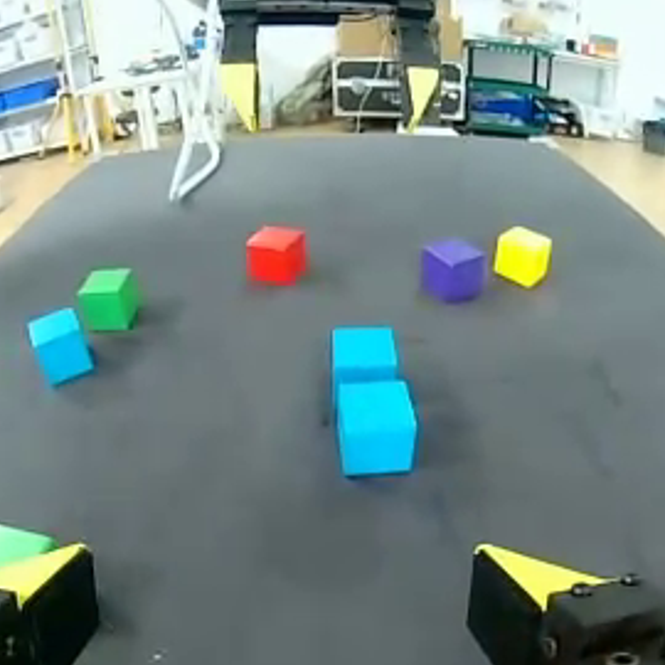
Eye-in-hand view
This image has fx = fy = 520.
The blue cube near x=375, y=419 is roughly 3.3 cm across.
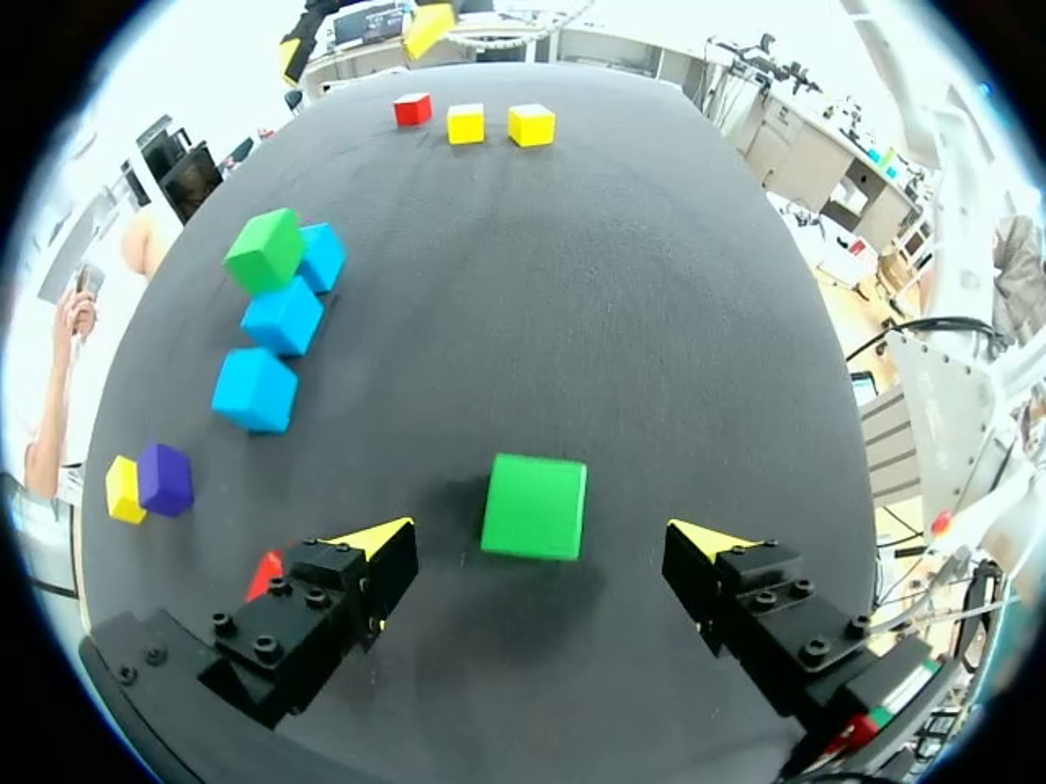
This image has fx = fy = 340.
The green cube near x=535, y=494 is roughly 2.9 cm across.
